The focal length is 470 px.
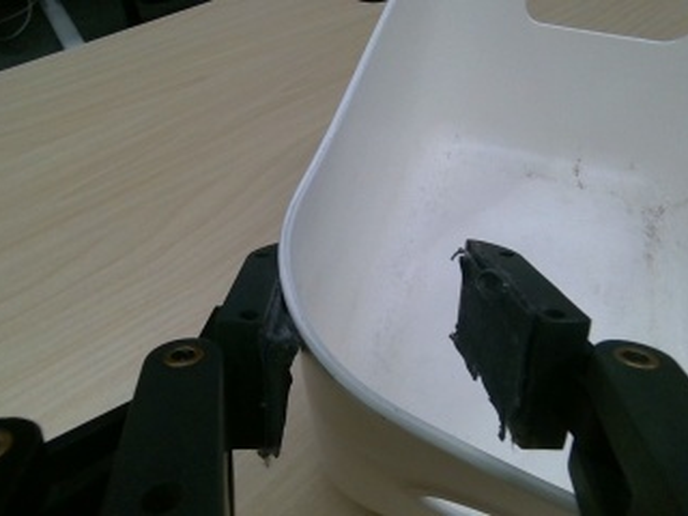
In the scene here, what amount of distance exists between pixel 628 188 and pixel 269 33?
0.327 meters

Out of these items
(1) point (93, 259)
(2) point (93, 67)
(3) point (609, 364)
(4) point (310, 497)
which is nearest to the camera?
(3) point (609, 364)

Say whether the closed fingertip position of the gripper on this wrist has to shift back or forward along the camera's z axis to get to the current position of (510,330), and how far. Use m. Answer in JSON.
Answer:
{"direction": "back", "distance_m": 0.032}

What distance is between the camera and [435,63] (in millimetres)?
274

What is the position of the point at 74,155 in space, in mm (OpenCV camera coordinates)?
(-189, -72, 324)

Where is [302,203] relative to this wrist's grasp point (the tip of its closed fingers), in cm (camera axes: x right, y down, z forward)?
(-1.9, -2.2, 0.7)

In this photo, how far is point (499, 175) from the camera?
0.300 meters

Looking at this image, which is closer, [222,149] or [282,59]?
[222,149]

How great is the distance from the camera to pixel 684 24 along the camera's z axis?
44.6cm

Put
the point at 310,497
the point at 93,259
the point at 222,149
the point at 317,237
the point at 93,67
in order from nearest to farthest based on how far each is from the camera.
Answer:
the point at 317,237 → the point at 310,497 → the point at 93,259 → the point at 222,149 → the point at 93,67

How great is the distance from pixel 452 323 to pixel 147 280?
16.9cm

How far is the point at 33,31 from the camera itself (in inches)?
61.95

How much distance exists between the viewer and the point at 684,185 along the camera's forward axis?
0.909ft

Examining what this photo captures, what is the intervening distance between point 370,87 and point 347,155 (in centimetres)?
3.4

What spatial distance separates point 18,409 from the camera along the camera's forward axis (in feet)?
0.710

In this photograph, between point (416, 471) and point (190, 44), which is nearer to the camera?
point (416, 471)

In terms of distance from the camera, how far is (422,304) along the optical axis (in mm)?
246

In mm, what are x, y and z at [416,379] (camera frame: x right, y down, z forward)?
(34, 57, 220)

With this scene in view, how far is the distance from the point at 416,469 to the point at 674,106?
0.287 metres

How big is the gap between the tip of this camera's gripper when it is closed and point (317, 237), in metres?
0.046

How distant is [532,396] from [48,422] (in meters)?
0.222

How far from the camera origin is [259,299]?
3.24 inches

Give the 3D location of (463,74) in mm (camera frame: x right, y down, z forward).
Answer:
(73, -113, 287)

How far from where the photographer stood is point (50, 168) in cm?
31.6

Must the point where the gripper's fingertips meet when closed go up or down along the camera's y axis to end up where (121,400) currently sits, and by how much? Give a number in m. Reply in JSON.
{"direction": "down", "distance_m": 0.060}

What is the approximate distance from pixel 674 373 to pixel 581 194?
10.10 inches

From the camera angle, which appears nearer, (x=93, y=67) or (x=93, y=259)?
(x=93, y=259)
